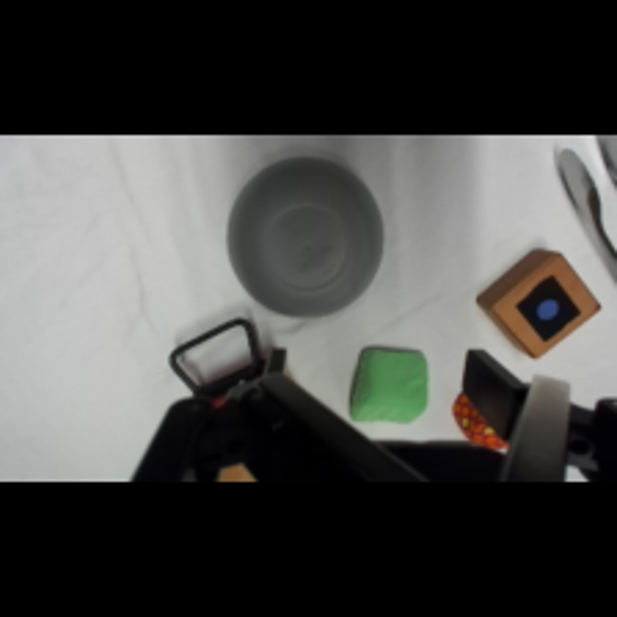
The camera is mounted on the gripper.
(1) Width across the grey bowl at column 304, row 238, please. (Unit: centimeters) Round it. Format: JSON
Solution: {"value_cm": 15}
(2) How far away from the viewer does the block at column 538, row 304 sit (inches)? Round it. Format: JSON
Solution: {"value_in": 14}
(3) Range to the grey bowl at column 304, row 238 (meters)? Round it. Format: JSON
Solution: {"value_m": 0.31}
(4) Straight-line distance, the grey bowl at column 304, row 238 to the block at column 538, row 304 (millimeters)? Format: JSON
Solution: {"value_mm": 265}
